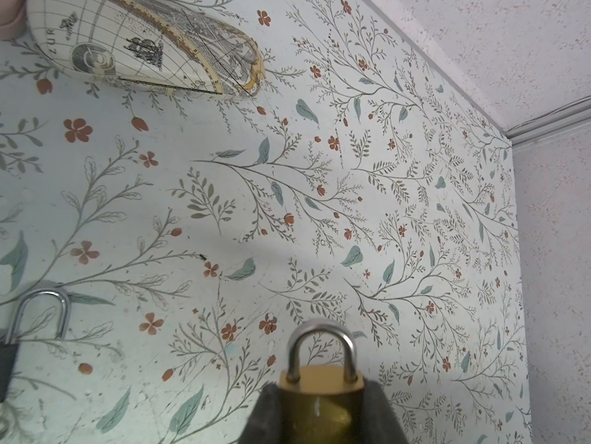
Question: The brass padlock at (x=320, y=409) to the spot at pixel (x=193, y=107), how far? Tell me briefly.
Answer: roughly 10.2in

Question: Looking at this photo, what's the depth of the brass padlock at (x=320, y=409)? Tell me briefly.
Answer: 3.0in from the camera.

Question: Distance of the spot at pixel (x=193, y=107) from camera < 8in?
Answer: no

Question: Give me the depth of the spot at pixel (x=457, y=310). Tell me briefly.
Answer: About 17.0in.

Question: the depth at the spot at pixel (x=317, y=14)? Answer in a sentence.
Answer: That's 14.9in.

